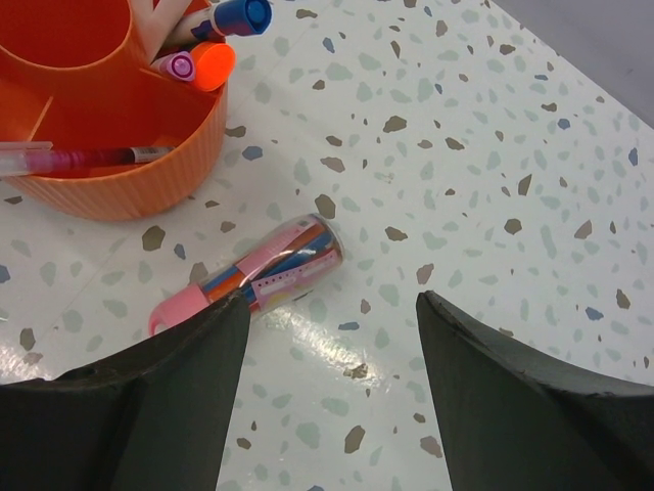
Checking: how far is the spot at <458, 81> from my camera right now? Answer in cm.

The camera is 38.2 cm from the spot at <458, 81>.

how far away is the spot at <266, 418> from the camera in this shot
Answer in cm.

The camera is 27.7 cm from the spot at <266, 418>.

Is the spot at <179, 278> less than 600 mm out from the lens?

Yes

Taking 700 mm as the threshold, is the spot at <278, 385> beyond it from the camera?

No

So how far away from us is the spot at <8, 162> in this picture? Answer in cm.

It's about 17.4 cm away.

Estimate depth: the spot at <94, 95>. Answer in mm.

Estimated at 196 mm.

